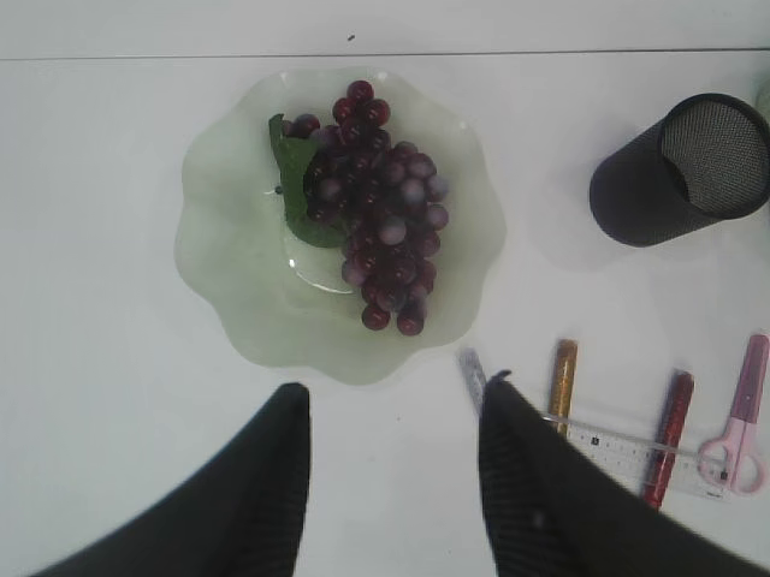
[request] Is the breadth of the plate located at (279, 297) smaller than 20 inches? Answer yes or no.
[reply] Yes
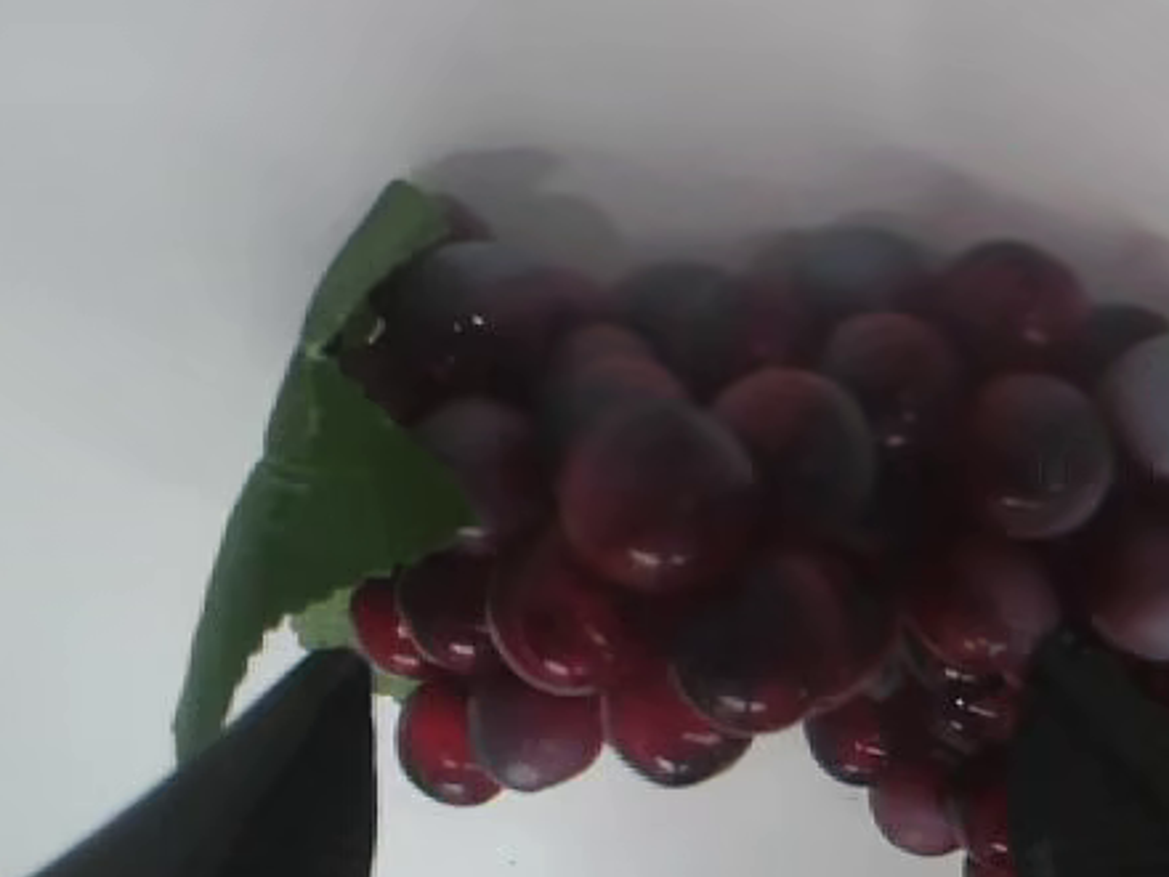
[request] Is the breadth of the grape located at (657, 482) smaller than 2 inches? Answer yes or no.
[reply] Yes
